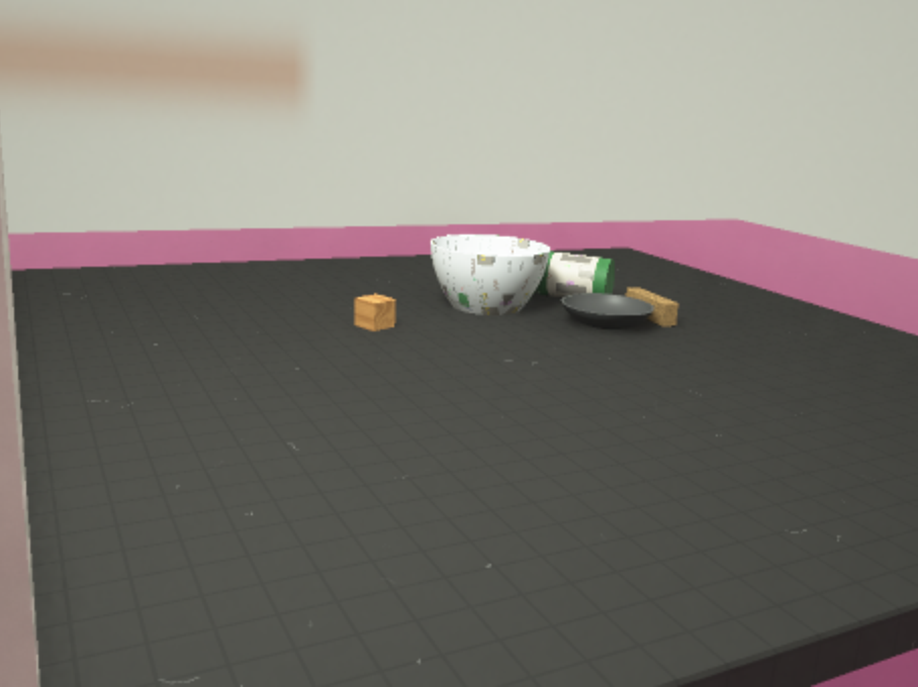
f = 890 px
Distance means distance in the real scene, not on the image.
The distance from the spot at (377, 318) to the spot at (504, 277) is 15.1 cm.
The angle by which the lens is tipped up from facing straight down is 74°.
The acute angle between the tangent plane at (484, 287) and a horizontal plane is 68°.
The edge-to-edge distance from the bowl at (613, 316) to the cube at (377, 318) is 18.5 cm.
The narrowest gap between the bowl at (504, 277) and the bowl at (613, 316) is 3.3 cm.
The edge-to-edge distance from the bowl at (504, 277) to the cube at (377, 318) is 8.5 cm.
